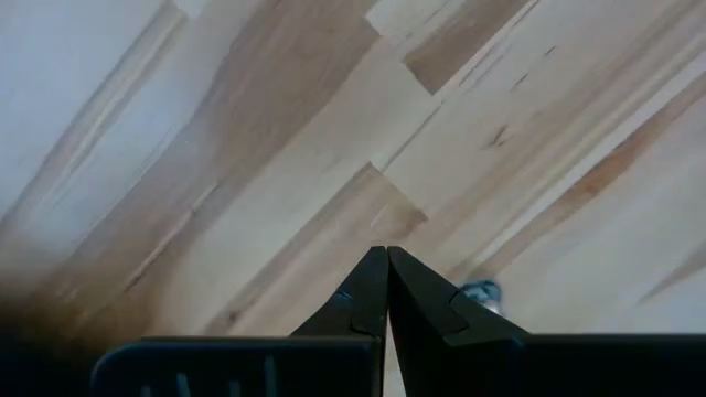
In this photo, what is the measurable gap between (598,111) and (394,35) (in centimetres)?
10.7

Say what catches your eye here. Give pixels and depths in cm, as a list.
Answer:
- blue handle [482,291]: 19.6 cm

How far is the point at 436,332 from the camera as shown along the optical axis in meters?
0.061

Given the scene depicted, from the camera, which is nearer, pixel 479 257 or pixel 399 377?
pixel 479 257

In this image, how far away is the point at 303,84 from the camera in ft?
0.481

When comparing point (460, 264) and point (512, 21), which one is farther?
point (460, 264)

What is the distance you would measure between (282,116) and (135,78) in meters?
0.057

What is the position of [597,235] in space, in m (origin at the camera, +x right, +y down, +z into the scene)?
(0.135, 0.019, 0.198)

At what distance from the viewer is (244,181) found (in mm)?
158

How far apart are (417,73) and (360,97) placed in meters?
0.026

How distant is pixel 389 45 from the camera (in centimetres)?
14.6

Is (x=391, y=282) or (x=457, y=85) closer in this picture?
(x=391, y=282)

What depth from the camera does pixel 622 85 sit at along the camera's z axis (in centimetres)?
16.7

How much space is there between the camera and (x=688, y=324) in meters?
0.236

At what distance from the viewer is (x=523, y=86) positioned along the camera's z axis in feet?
0.526

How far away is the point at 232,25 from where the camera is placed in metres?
0.135

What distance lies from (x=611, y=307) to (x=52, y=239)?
0.303 m

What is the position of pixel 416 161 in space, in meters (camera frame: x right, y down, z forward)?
(0.028, -0.019, 0.166)
